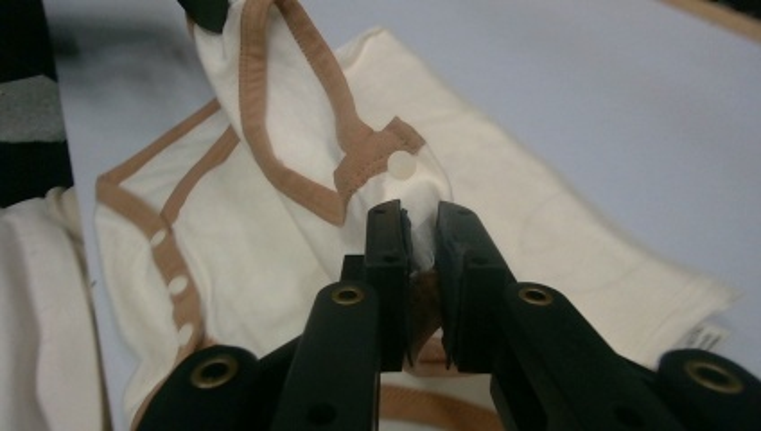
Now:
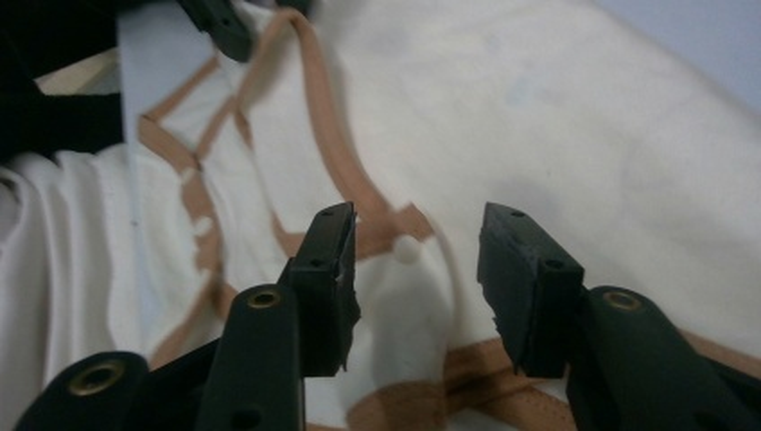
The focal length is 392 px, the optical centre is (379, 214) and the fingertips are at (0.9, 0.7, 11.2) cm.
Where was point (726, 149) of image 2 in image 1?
[579, 229]
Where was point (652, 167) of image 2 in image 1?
[537, 239]
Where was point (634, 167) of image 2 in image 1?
[526, 238]
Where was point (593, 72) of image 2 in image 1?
[496, 169]
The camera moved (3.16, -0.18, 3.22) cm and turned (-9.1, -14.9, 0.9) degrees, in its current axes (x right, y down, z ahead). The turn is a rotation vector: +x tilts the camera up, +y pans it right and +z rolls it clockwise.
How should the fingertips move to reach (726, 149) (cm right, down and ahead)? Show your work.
In image 1: (579, 229)
Lens distortion: small
With the camera's turn undone = (579, 229) rotated by (9.1, 14.9, -0.9) degrees = (733, 158)
Disparity in y = 158 - 149 = 9 px, too small to triangulate
Depth ≈ 13.4 cm
Right of the camera = (x - centre x) · depth / focal length = (726 - 379) · 13.4 / 392 = 11.9 cm
Down from the camera = (y - centre y) · depth / focal length = (149 - 214) · 13.4 / 392 = -2.2 cm
From the fingertips = (right, down, depth) - fingertips = (11.9, -2.2, 13.4) - (0.9, 0.7, 11.2) = (11.0, -2.9, 2.2) cm
Between the fingers? no
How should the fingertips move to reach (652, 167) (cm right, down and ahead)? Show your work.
In image 1: (537, 239)
Lens distortion: small, but there's too little parallax to triangulate reliably
Depth ≈ 13.7 cm
Right of the camera = (x - centre x) · depth / focal length = (652 - 379) · 13.7 / 392 = 9.5 cm
Down from the camera = (y - centre y) · depth / focal length = (167 - 214) · 13.7 / 392 = -1.6 cm
From the fingertips = (right, down, depth) - fingertips = (9.5, -1.6, 13.7) - (0.9, 0.7, 11.2) = (8.6, -2.3, 2.5) cm
Between the fingers? no
